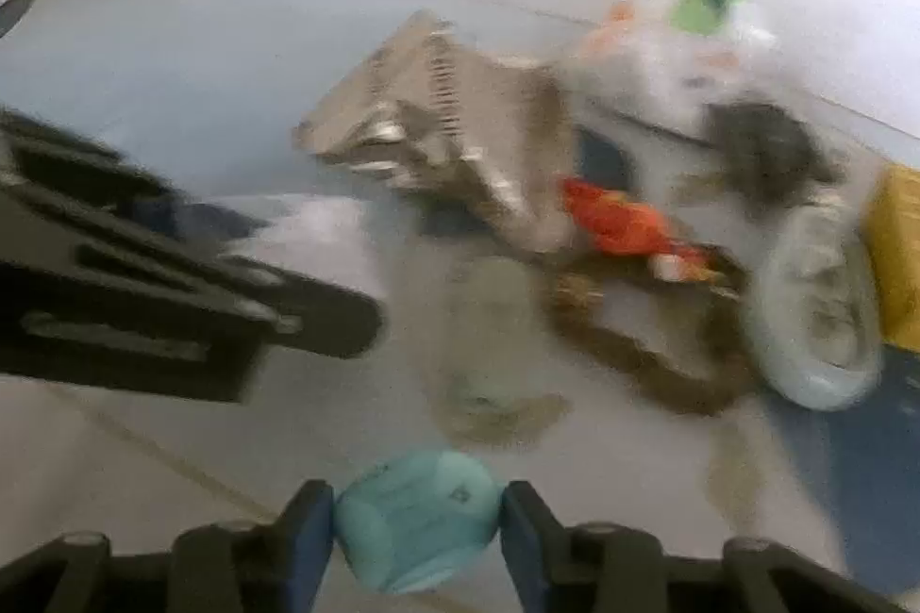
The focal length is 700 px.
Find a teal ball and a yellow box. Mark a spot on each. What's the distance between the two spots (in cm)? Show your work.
Teal ball: pixel (413, 521), depth ≈ 12.3 cm
Yellow box: pixel (916, 244), depth ≈ 20.6 cm
Offset across the image ≈ 19.1 cm
Depth offset = 20.6 - 12.3 = 8.3 cm
Distance = sqrt(offset across the image^2 + depth offset^2) = sqrt(19.1^2 + 8.3^2) = 20.8 cm
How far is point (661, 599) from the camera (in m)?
0.08
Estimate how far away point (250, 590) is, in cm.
9.2
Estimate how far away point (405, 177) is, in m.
0.25
